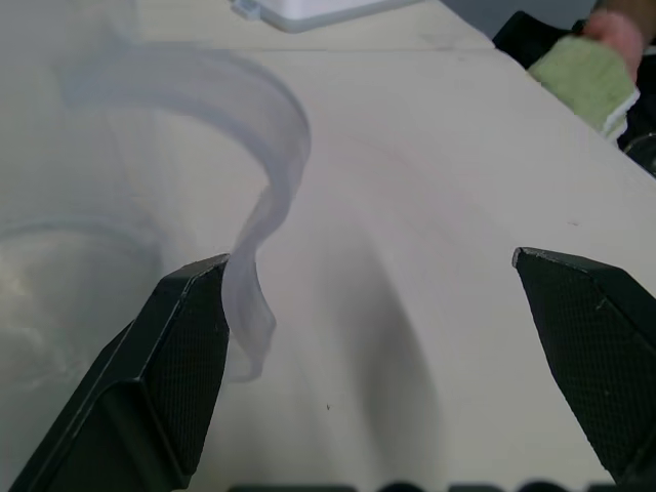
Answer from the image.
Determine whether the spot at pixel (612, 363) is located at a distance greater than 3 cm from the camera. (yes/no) yes
